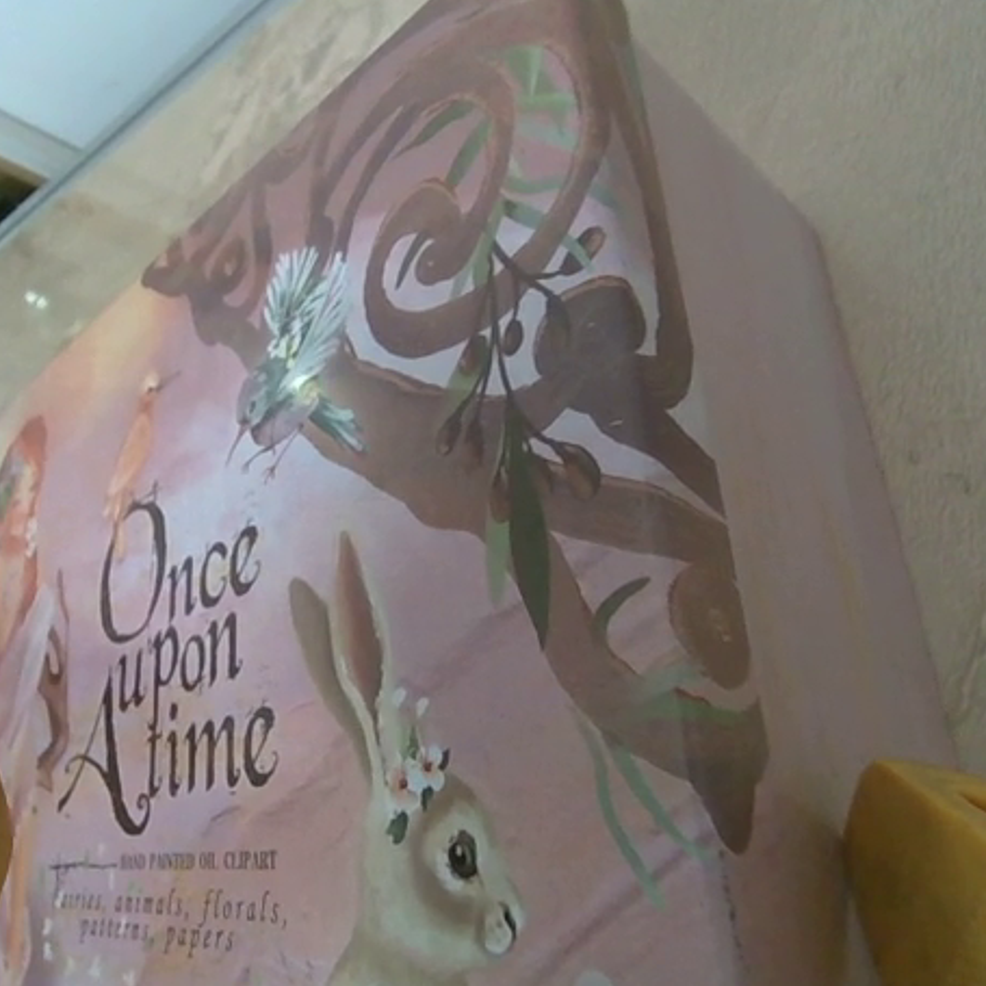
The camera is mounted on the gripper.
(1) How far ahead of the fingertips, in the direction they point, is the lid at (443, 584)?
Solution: 0.4 inches ahead.
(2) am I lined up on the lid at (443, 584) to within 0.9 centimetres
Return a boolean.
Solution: false
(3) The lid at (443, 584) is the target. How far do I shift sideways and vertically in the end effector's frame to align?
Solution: Move the gripper 0.1 inches to the right and 0.8 inches up.
